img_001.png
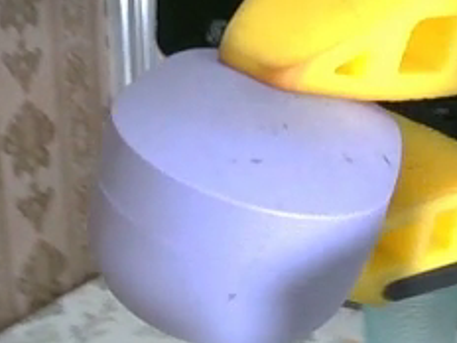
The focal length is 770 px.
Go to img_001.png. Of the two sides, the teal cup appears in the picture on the right.
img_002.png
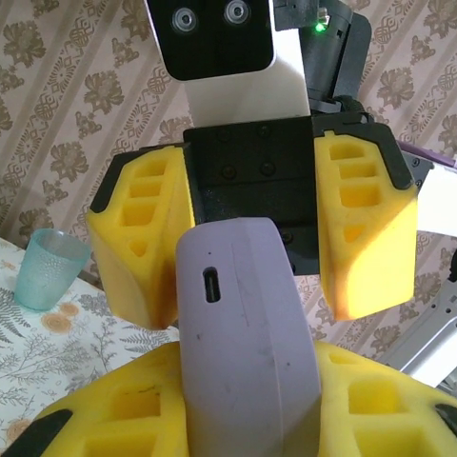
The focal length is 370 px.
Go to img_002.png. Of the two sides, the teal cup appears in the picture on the left.
